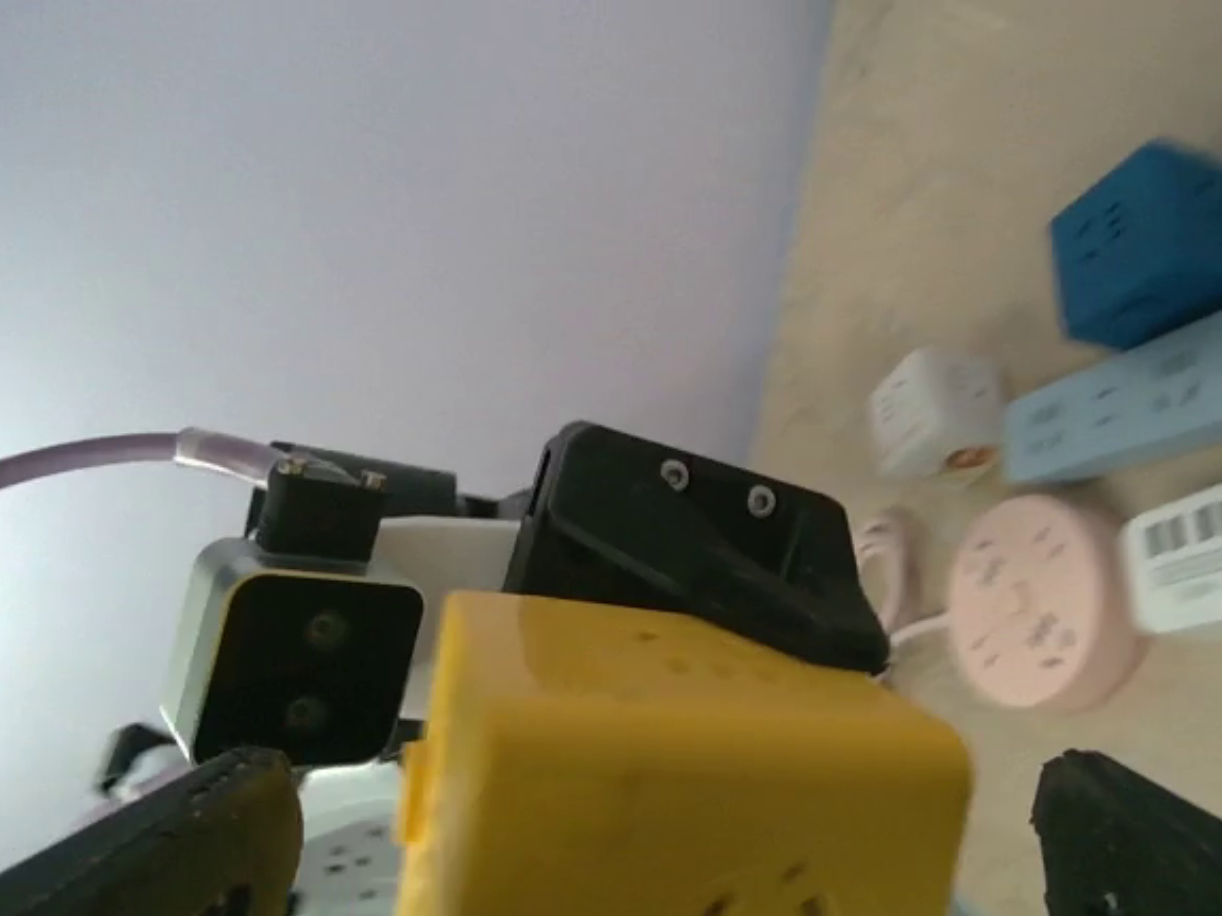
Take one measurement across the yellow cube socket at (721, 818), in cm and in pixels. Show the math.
Physical size ≈ 7.5 cm
Endpoints: (403, 804), (962, 830)
Size in the image = √((962 − 403)² + (830 − 804)²) = 560 px
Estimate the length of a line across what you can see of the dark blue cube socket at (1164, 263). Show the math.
Physical size ≈ 6.8 cm
Endpoints: (1122, 165), (1189, 321)
Size in the image = √((1189 − 1122)² + (321 − 165)²) = 170 px
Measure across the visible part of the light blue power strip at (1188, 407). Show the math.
Physical size ≈ 4.7 cm
Endpoints: (1162, 338), (1203, 445)
Size in the image = √((1203 − 1162)² + (445 − 338)²) = 115 px
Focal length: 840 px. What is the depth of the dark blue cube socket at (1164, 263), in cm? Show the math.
Depth = focal length × physical size / size in the image = 840 × 6.8 / 170 = 33.6 cm
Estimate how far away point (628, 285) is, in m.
0.797
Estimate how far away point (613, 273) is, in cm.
79.2
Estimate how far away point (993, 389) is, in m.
0.461
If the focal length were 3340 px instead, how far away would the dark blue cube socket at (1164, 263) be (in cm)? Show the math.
Depth = focal length × physical size / size in the image = 3340 × 6.8 / 170 = 133.6 cm
